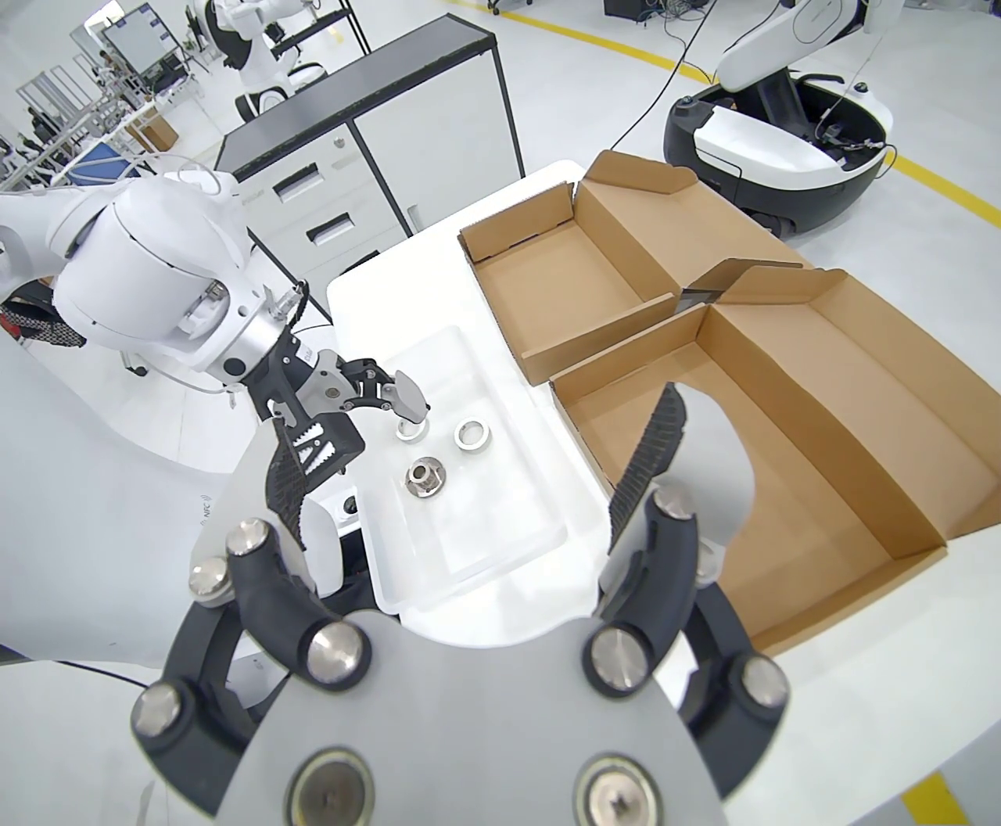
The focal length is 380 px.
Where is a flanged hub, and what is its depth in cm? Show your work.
Location: (424, 476)
Opposite edges: (407, 486), (444, 468)
Span in the image = sqrt((444 - 407)^2 + (486 - 468)^2) = 41 px
True span ≈ 5.5 cm
Distance from the camera = focal length * true span / span in the image = 380 * 5.5 / 41 = 51.0 cm
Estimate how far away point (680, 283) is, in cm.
47.0
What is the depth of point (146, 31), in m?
3.891
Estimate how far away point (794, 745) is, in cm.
27.9
